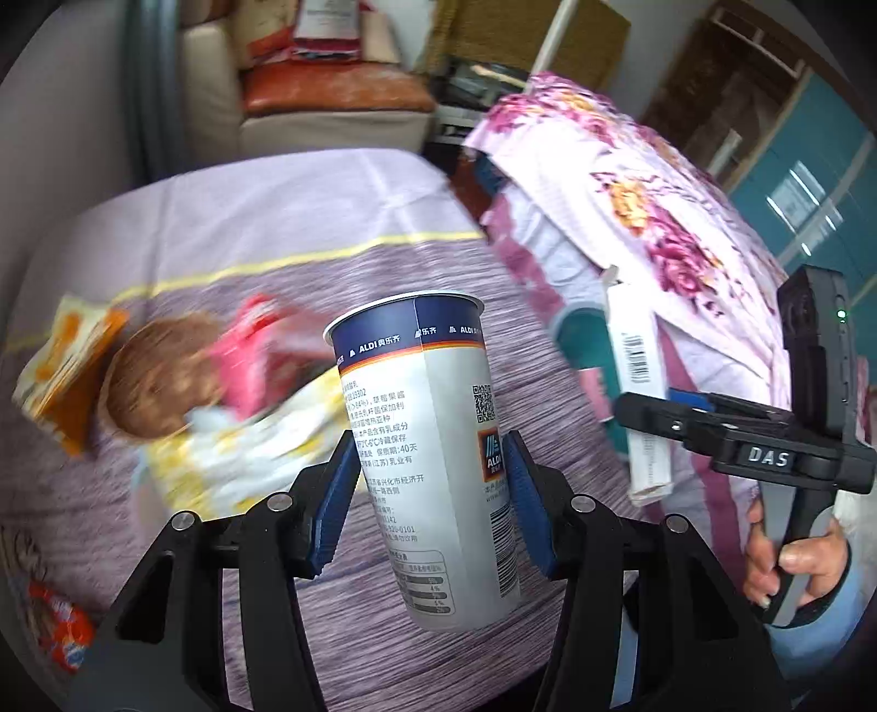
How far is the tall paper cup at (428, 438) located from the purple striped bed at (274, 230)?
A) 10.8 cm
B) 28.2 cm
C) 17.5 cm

B

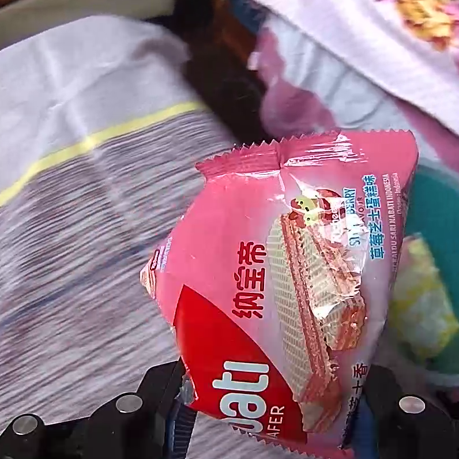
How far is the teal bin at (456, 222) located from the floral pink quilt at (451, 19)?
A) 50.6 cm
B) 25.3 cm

B

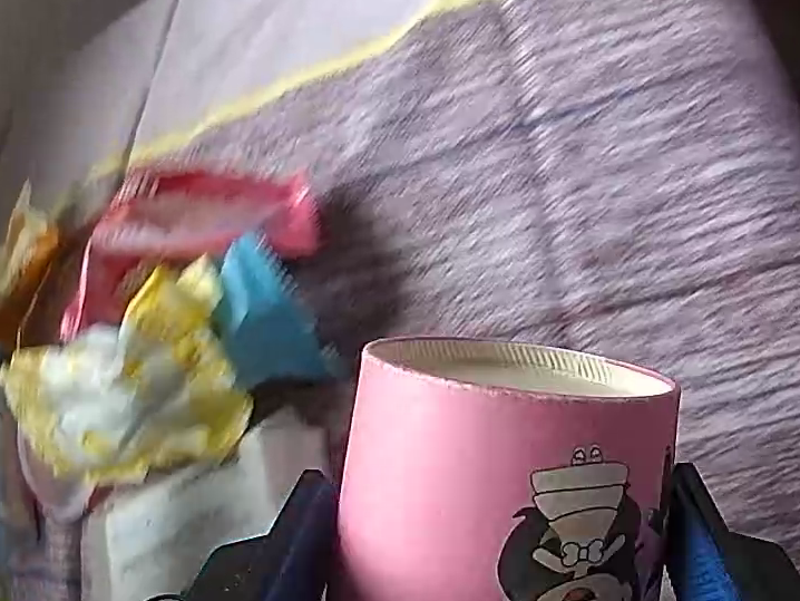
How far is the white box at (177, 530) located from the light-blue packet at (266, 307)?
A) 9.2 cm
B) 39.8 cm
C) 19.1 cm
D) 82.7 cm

A

